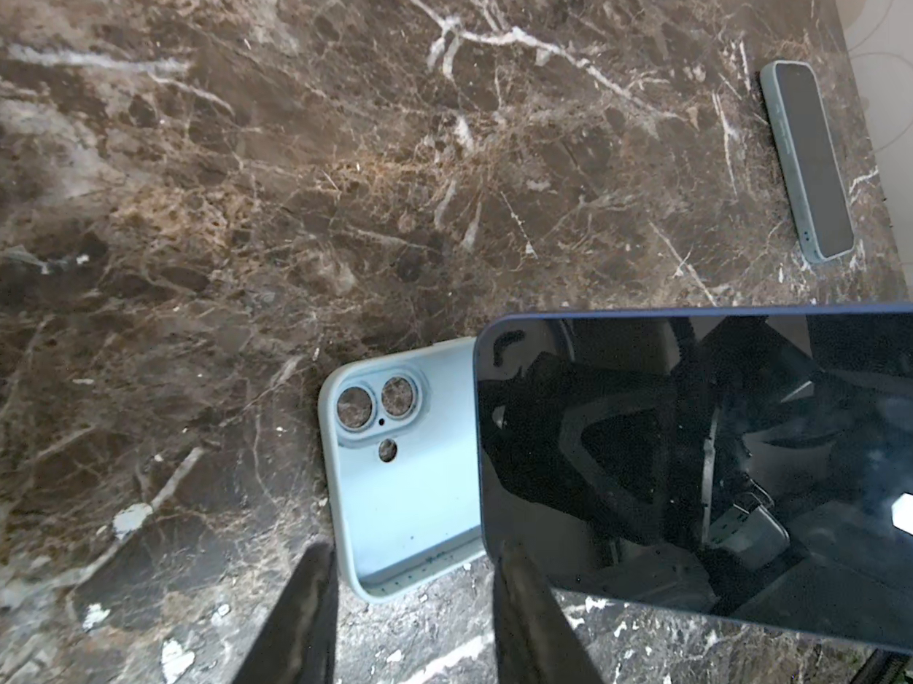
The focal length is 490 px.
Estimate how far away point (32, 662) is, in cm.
12.3
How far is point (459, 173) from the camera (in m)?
0.216
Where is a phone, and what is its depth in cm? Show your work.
Position in the image: (786, 78)
Edges: (783, 61), (832, 258)
Span in the image = √((832 − 783)² + (258 − 61)²) = 203 px
Physical span ≈ 14.8 cm
Distance from the camera = focal length × physical span / span in the image = 490 × 14.8 / 203 = 35.7 cm
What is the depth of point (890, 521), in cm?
10.4
